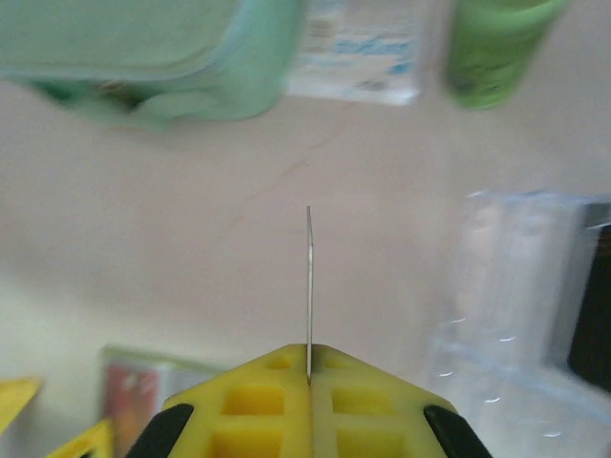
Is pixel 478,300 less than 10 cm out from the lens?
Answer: no
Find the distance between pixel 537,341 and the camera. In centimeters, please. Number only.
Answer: 23.0
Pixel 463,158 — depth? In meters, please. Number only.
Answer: 0.250
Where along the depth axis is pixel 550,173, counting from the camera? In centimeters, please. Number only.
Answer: 23.5
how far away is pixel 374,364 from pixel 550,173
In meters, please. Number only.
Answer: 0.169
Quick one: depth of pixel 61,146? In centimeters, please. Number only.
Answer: 35.5
